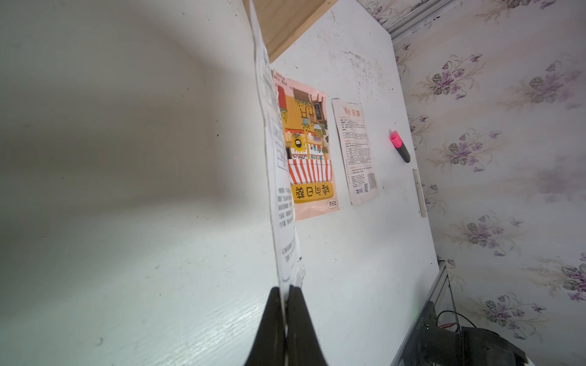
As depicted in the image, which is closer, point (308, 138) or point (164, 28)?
point (164, 28)

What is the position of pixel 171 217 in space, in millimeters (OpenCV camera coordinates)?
(-92, 27, 160)

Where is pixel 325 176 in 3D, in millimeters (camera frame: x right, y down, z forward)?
(53, -5, 303)

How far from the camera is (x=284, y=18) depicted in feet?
0.70

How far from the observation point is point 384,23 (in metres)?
0.67

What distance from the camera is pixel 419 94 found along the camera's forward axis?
684 mm

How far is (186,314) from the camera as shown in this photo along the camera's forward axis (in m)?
0.16

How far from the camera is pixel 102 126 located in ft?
0.46

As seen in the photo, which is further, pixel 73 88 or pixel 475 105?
pixel 475 105

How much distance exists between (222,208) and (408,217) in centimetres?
48.6

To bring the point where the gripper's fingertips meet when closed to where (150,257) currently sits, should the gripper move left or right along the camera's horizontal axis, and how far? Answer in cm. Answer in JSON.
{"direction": "left", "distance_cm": 10.0}

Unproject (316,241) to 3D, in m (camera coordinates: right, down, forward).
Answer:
(0.035, 0.074, 0.269)

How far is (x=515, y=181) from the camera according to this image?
1.826 ft

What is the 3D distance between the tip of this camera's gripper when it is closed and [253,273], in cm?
11.7

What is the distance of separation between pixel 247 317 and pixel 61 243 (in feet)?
0.48

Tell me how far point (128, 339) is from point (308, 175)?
0.22 metres

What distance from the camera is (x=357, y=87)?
424 millimetres

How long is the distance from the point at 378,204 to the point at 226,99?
1.096 feet

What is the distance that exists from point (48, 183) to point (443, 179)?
33.00 inches

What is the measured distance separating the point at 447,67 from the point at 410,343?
2.321 feet

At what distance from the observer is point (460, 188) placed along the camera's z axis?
63.6 centimetres

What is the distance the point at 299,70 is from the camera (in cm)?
30.3

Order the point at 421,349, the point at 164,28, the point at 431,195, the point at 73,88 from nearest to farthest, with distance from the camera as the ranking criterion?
the point at 73,88 → the point at 164,28 → the point at 421,349 → the point at 431,195

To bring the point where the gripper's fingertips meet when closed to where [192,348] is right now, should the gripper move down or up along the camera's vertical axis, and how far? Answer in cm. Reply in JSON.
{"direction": "down", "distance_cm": 7.0}

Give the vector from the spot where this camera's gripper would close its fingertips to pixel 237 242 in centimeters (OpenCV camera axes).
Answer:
(-4.9, 0.5, 9.9)

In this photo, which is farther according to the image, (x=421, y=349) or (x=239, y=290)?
(x=421, y=349)

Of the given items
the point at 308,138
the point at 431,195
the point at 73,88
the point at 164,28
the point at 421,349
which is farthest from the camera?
the point at 431,195
